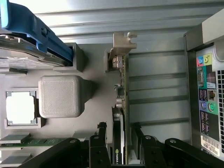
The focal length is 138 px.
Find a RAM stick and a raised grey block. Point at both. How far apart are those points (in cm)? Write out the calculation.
RAM stick: at (33, 142), depth ≈ 21.4 cm
Raised grey block: at (61, 96), depth ≈ 9.1 cm
Difference across the image ≈ 12.2 cm
Depth difference = 21.4 − 9.1 = 12.3 cm
Straight-line distance = √(difference across the image² + depth difference²) = √(12.2² + 12.3²) = 17.3 cm
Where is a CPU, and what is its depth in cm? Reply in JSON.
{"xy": [20, 108], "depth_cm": 21.4}
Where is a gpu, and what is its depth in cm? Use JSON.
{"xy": [122, 87], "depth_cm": 16.1}
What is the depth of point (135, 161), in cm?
24.0
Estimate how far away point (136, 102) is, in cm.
23.9
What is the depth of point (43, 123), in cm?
22.7
